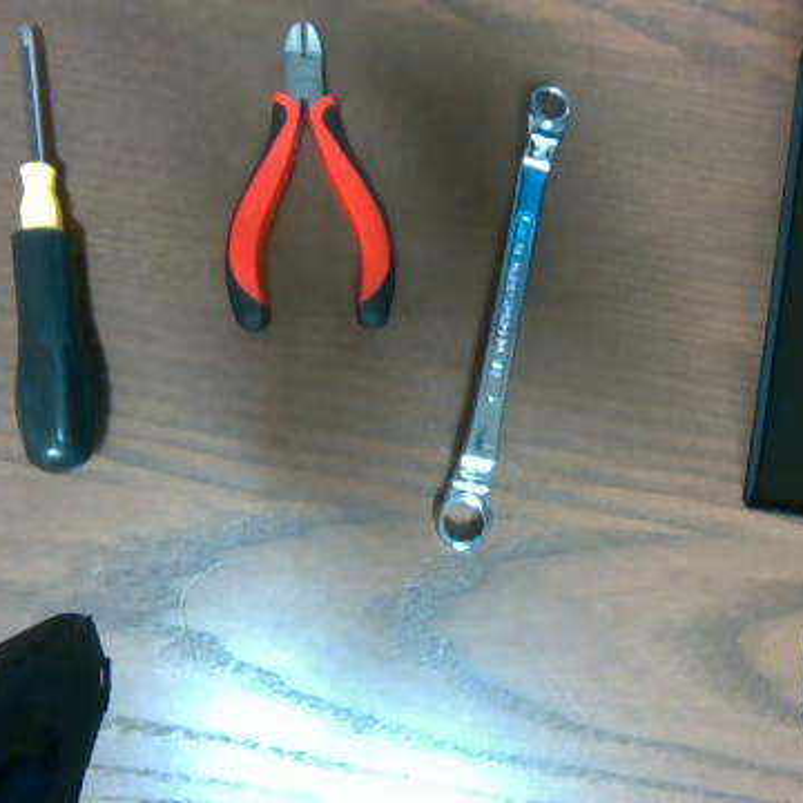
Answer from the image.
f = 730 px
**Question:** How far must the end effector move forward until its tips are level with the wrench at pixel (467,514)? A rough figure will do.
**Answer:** Approx. 5 in.

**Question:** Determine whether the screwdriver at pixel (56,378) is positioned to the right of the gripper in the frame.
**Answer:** No.

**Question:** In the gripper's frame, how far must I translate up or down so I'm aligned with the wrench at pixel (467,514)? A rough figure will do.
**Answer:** 3 in down.

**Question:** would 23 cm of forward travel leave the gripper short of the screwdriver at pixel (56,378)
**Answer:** No.

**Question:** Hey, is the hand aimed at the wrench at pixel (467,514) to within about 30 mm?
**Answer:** No.

